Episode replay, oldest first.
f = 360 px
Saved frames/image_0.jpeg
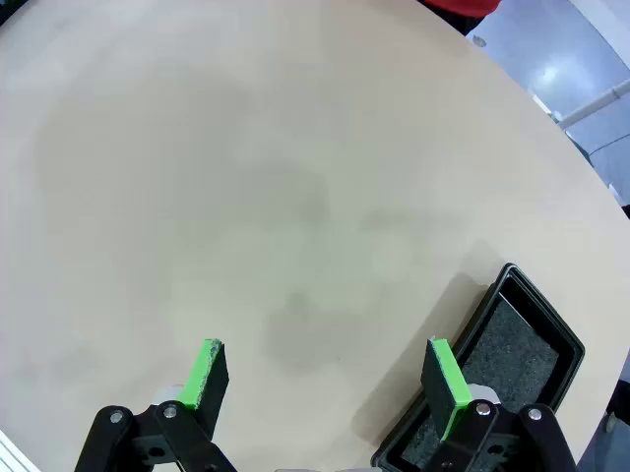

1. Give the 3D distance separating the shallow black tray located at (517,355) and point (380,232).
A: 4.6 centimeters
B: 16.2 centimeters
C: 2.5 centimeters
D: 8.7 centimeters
B
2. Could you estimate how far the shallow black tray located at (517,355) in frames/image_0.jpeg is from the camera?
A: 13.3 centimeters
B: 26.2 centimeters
B
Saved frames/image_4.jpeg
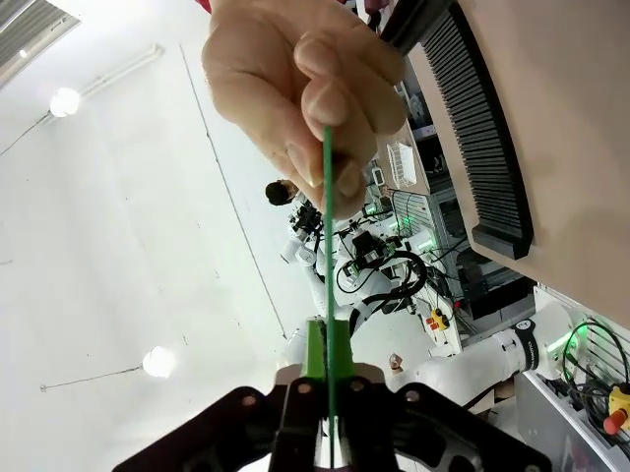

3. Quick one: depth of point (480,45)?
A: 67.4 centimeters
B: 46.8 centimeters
B
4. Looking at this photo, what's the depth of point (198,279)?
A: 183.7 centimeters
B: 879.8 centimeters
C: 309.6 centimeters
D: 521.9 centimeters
D
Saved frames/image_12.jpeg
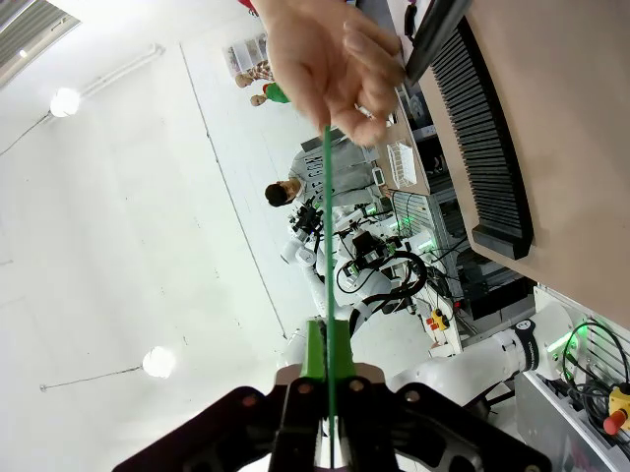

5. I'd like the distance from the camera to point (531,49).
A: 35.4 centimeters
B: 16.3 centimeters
A
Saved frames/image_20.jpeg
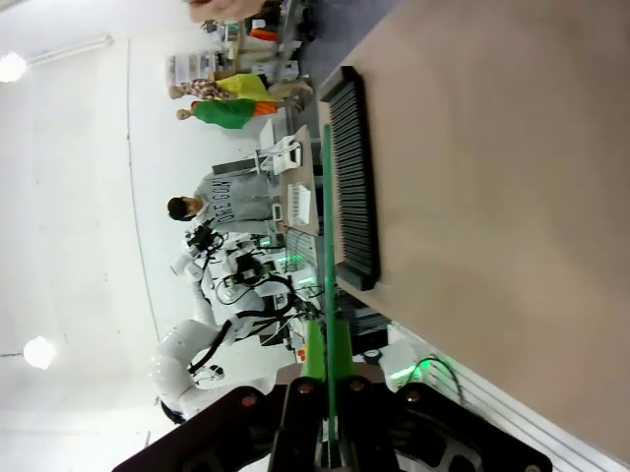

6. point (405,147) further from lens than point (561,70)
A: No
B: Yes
B
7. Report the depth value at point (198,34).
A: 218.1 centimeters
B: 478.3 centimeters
B
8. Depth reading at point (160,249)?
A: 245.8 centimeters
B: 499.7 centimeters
B
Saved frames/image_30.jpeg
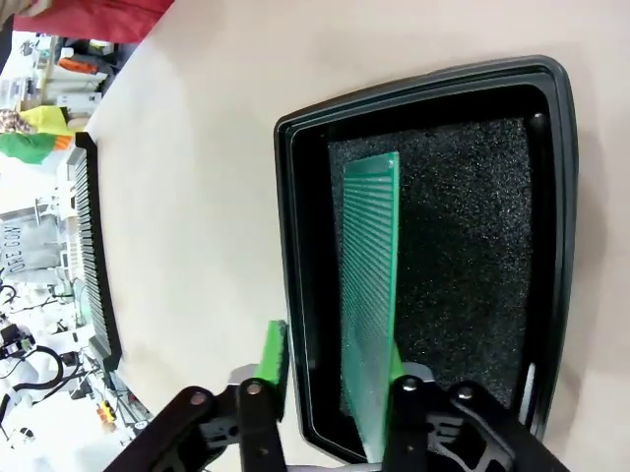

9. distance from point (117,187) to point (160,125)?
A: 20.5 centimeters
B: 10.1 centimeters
A
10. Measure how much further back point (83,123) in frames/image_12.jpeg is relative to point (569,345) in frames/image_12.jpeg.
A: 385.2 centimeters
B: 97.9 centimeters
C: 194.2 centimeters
A
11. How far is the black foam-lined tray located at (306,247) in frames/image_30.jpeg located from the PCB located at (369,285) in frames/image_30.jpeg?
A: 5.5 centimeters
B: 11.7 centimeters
A
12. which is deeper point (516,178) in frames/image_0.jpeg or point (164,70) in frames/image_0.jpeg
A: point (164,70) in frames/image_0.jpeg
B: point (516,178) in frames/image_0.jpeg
B
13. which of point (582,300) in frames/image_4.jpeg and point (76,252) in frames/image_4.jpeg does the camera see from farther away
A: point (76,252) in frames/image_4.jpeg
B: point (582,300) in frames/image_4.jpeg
A
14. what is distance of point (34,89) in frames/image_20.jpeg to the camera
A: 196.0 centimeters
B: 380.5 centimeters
B
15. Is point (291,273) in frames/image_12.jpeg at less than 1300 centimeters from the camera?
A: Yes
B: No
A
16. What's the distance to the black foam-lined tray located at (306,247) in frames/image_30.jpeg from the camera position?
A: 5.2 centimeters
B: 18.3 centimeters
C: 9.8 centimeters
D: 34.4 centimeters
B
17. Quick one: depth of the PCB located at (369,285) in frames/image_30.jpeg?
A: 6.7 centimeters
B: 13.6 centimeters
B
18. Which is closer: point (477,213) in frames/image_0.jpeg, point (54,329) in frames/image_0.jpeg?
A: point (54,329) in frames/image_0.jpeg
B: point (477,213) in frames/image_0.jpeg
A
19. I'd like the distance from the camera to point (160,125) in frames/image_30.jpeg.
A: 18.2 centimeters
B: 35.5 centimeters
B
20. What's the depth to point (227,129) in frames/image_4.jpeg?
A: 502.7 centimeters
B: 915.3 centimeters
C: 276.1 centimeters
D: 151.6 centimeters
A
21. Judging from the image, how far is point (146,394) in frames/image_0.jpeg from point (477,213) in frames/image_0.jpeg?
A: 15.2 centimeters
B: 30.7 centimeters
B
